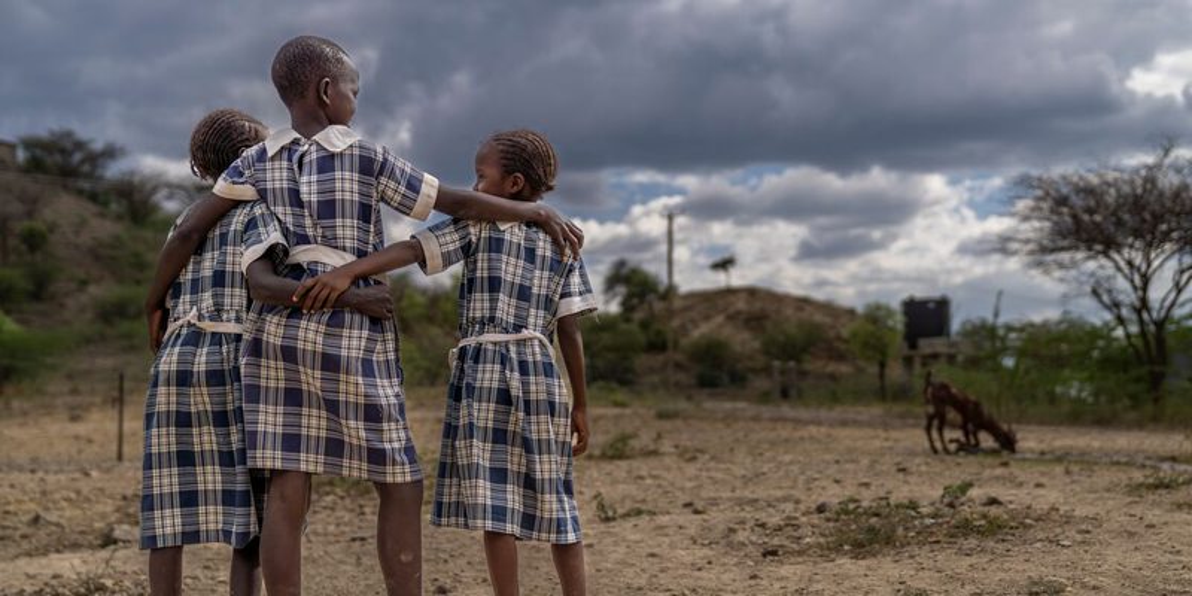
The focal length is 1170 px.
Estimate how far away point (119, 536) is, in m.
6.20
